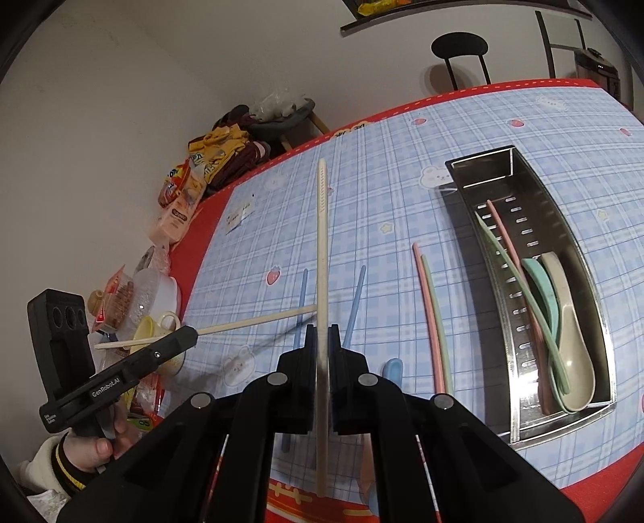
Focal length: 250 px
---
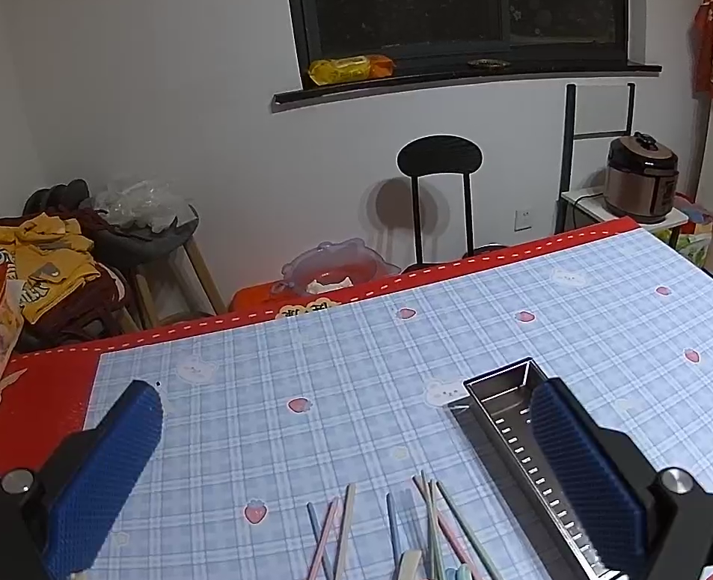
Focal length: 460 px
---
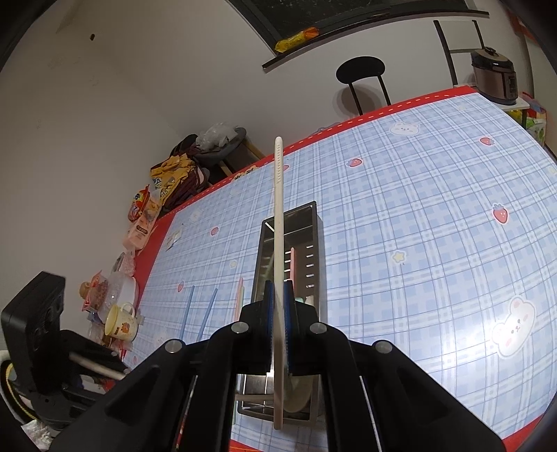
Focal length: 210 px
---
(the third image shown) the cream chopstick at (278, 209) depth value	0.130 m.
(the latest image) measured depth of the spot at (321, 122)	1.153 m.
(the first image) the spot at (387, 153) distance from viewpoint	0.369 m.
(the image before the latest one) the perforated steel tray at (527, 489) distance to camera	0.423 m.
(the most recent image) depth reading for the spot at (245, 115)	1.164 m.
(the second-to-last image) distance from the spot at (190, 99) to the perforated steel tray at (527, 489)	1.251 m.
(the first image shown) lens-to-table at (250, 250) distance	0.431 m.
